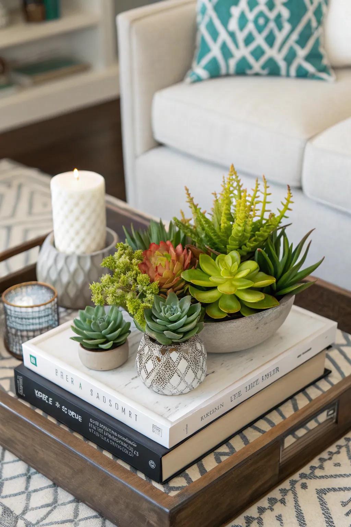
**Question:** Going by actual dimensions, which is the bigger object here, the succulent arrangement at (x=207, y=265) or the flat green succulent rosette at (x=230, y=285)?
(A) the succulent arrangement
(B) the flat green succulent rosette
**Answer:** A

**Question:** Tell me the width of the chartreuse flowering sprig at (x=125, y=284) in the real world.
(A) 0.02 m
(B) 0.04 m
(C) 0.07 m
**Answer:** C

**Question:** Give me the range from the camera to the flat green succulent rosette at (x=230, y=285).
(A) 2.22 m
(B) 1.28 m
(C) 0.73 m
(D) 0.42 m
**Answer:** B

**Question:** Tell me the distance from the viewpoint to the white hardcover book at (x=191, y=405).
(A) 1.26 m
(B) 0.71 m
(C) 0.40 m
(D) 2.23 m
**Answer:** A

